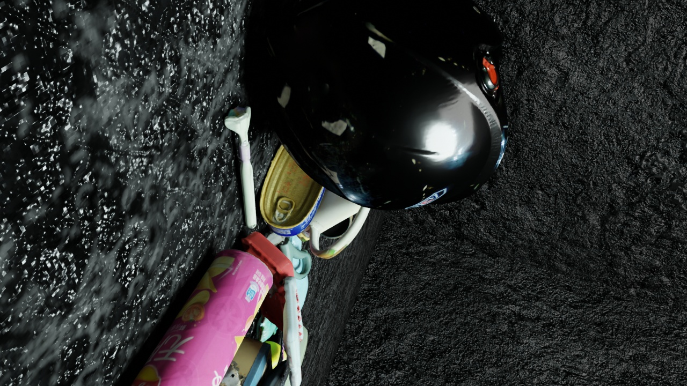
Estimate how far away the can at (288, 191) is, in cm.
64.5
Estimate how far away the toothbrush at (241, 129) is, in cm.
53.2
